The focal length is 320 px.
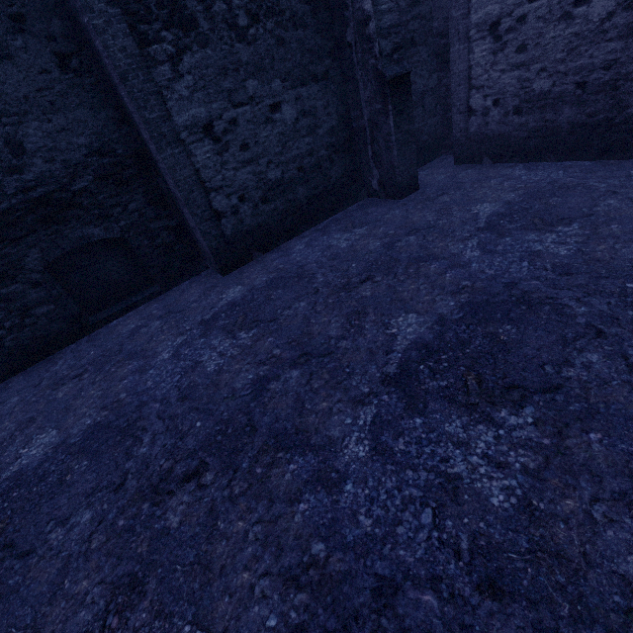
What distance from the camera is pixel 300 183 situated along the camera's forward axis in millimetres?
6738

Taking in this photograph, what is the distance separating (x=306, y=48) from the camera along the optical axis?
19.4 ft

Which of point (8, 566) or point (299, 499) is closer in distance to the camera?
point (299, 499)

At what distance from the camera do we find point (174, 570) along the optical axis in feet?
7.60

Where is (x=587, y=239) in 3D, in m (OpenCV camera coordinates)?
(3.45, -0.98, 4.03)

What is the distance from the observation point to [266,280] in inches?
227

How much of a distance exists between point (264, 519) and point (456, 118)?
8.68m

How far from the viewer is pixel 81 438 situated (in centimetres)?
375

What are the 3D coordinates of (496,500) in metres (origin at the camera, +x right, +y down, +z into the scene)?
(1.19, 1.22, 2.09)

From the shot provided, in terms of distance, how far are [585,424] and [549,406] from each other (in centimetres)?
23

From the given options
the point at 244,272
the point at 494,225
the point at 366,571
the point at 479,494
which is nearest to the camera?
the point at 366,571

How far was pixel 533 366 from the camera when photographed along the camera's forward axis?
281 cm

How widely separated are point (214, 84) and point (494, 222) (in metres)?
5.12

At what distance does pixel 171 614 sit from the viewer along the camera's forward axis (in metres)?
2.10

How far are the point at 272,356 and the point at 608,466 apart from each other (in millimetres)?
3141

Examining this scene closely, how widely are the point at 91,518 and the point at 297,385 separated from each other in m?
2.19

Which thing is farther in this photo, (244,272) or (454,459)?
(244,272)

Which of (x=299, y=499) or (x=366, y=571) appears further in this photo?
(x=299, y=499)

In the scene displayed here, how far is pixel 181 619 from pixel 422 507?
175 centimetres

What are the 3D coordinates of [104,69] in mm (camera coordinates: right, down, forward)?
(-3336, -3880, 4977)

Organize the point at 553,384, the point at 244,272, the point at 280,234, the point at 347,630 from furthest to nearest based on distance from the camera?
1. the point at 280,234
2. the point at 244,272
3. the point at 553,384
4. the point at 347,630

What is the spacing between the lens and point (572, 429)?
2307 mm

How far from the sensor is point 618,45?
488 cm
